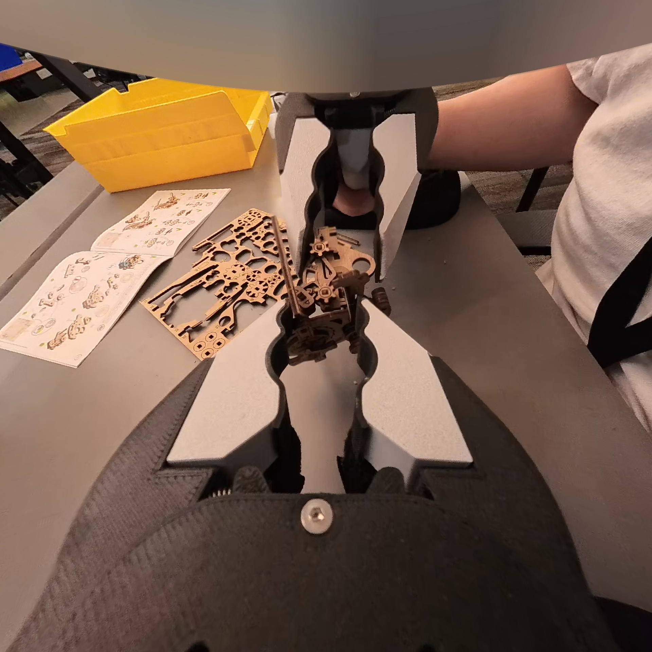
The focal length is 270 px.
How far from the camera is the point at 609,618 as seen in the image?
10.9cm

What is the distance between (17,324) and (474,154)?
51.4 cm

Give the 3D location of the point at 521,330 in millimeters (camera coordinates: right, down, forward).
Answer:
(142, 4, 199)

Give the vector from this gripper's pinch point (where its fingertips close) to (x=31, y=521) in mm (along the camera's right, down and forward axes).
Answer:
(-187, 139, 22)

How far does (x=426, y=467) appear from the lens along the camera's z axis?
0.206 feet

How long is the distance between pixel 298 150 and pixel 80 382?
25.9cm

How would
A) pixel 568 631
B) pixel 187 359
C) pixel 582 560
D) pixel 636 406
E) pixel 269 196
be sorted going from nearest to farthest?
pixel 568 631 < pixel 582 560 < pixel 636 406 < pixel 187 359 < pixel 269 196

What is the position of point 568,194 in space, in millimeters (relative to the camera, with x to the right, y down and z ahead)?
(187, -102, 211)

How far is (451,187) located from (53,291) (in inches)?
18.14

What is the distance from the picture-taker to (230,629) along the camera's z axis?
0.04m

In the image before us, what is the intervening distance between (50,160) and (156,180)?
4.22 metres

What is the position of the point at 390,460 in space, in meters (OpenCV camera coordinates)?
(0.016, 0.033, 0.067)

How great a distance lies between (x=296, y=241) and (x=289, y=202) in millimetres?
27

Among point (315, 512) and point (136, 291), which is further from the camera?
point (136, 291)

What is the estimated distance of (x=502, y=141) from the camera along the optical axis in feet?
0.87

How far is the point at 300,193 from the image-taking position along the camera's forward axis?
161 mm

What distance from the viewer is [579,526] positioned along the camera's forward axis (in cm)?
13.3

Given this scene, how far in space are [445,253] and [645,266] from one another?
134mm

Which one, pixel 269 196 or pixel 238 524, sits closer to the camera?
pixel 238 524

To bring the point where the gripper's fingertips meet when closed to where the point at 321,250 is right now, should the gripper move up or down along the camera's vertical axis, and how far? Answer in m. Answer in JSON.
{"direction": "up", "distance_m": 0.028}

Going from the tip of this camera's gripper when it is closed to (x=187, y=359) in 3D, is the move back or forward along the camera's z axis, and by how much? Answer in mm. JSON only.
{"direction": "forward", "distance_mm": 80}

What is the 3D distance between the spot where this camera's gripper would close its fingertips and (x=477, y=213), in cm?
23.2

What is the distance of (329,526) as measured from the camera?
0.05 m

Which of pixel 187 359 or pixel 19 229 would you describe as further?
pixel 19 229

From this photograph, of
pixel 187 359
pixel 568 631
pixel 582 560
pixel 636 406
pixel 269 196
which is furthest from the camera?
pixel 269 196

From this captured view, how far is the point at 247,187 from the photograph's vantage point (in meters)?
0.41

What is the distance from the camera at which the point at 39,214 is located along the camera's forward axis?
473 millimetres
